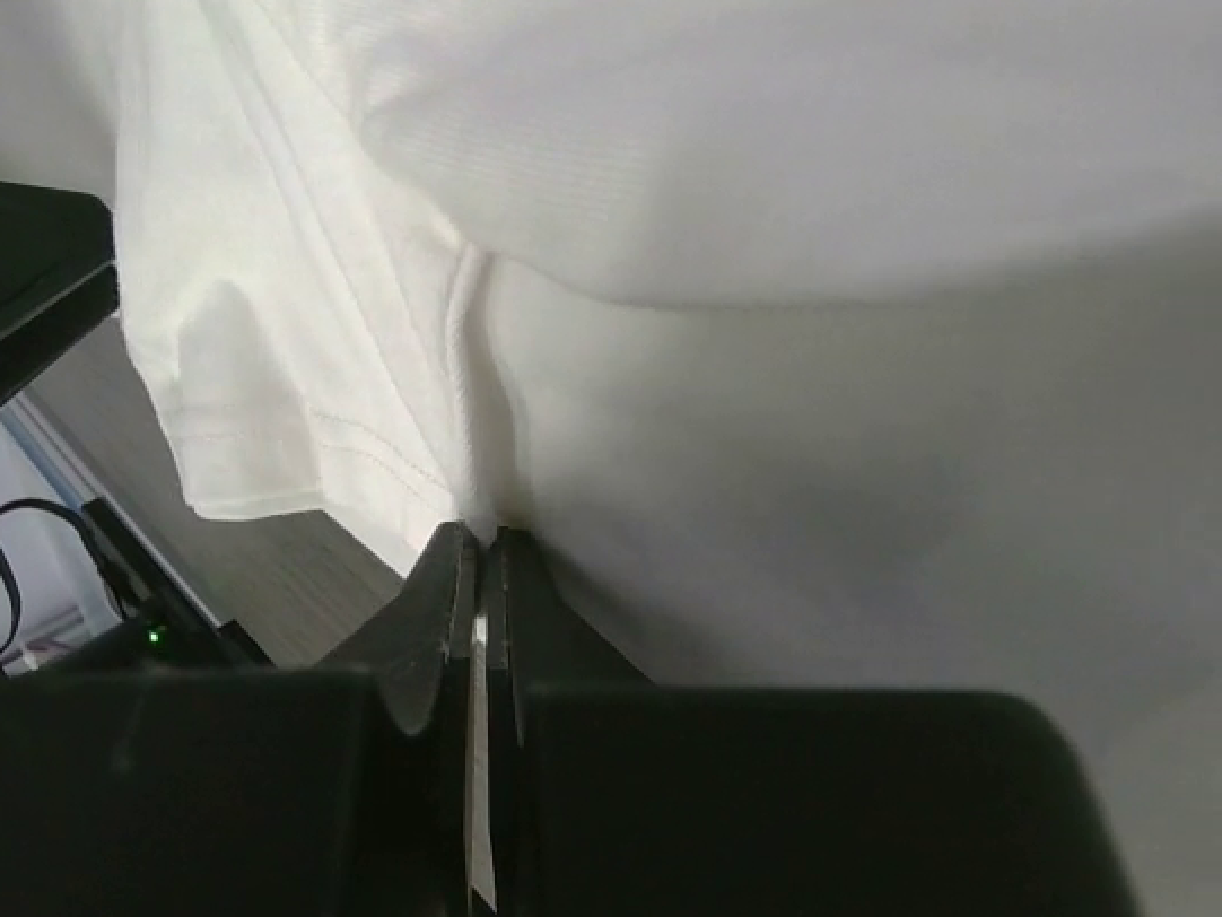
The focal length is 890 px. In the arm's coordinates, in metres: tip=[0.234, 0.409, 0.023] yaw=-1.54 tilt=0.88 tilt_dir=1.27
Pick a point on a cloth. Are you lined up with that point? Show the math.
Cloth: at (753, 249)
Where the gripper would land if lowered straight down: (494, 541)
Gap right in the image ≈ 0.039 m
Gap up in the image ≈ 0.066 m
Image right, in the arm's axes = (cos(yaw), sin(yaw)) = (cos(-1.54), sin(-1.54)) = (0.031, -1.000)
Image up, in the arm's axes = (-sin(yaw), cos(yaw)) = (1.000, 0.031)
Move = gap right · image right + gap up · image up = 0.039 · (0.031, -1.000) + 0.066 · (1.000, 0.031) = (0.067, -0.037) m
Goal = tip + move = (0.234, 0.409) + (0.067, -0.037) = (0.301, 0.372) m
Length of the move = √(0.067² + (-0.037)²) = 0.077 m
Lined up (within 0.02 m)? 0.077 ≥ 0.02, so no
